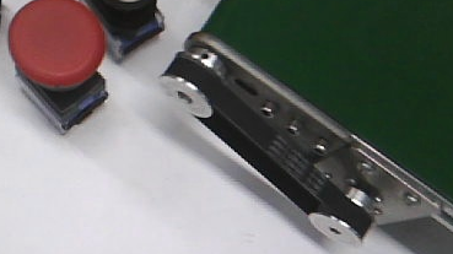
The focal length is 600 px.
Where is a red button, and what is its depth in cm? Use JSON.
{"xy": [57, 38], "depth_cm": 24.5}
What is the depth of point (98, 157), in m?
0.312
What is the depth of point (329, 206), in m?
0.278
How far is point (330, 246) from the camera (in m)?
0.324
